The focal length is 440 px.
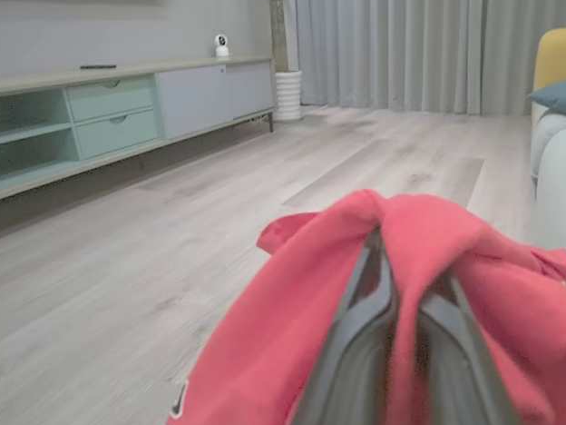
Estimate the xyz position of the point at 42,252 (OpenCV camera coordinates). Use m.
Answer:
(-0.751, 0.128, 1.641)

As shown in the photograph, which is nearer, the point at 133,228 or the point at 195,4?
the point at 133,228

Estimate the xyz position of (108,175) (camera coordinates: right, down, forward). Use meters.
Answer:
(-0.827, -0.182, 2.433)

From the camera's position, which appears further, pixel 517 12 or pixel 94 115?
pixel 517 12

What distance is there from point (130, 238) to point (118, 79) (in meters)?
0.791

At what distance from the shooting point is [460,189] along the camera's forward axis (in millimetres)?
1834

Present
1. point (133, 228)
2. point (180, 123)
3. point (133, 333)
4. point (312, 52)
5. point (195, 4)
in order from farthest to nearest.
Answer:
point (312, 52) > point (195, 4) > point (180, 123) > point (133, 228) > point (133, 333)

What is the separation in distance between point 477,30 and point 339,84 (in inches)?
50.66

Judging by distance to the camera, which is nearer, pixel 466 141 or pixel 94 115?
pixel 94 115

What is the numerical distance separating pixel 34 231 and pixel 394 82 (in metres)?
2.869

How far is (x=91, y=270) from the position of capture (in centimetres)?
149.0

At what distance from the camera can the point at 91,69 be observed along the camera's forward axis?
2.306 m

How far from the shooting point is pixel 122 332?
1163 millimetres

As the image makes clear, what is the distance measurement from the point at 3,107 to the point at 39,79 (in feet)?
0.675

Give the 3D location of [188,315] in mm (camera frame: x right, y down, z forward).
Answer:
(-225, 255, 1197)

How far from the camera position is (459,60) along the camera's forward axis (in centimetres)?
337.6

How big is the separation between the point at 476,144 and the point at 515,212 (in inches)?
43.74

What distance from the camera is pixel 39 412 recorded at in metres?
0.957

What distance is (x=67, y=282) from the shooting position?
143.2 centimetres

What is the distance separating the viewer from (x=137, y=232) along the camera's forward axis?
1720 mm

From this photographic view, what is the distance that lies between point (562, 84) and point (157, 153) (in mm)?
2196

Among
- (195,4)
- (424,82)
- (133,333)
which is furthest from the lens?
(424,82)

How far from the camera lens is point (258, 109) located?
301.0 centimetres
